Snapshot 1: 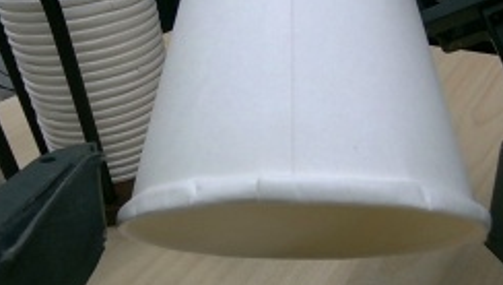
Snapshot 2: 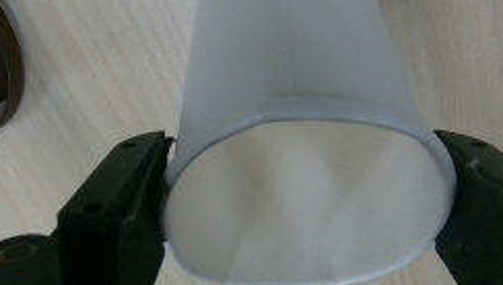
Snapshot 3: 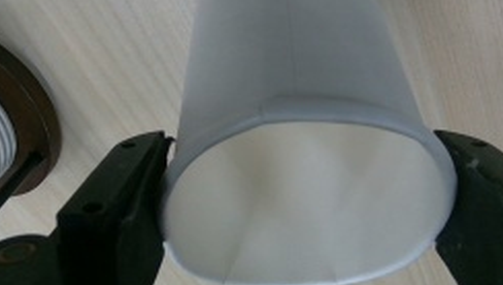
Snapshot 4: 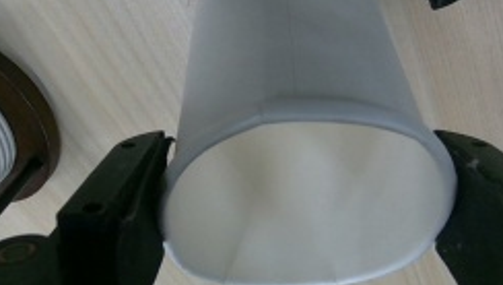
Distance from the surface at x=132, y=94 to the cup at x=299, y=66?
0.167 metres or so.
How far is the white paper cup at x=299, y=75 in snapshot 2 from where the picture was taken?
Maybe 0.069 metres.
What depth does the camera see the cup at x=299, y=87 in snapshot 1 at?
Estimated at 0.070 metres.
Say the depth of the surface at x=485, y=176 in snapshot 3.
Somewhere near 0.075 metres.
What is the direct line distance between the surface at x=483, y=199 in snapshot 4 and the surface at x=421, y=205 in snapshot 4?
0.013 metres or so.
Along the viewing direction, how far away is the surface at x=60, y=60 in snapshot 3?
0.219 metres.
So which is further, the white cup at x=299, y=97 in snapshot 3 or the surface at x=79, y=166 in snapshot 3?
The surface at x=79, y=166 in snapshot 3 is more distant.
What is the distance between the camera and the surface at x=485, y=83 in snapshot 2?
0.184 metres or so.
